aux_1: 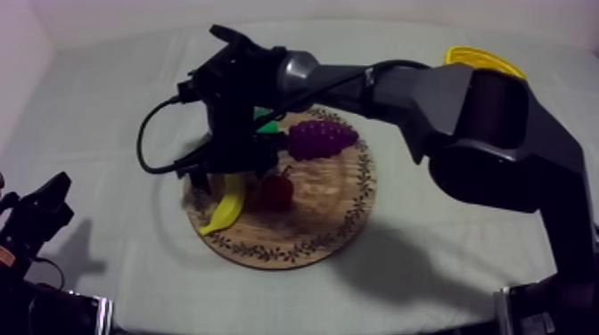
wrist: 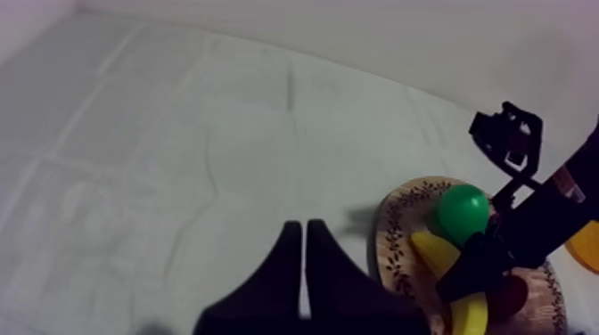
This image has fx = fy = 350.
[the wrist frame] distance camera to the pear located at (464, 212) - 14.3 in.
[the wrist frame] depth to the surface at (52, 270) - 9.6 in.
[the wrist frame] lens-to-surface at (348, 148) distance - 18.9 in.
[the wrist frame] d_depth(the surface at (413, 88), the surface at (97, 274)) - 16.4 in.
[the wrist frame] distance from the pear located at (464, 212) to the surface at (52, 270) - 17.1 in.
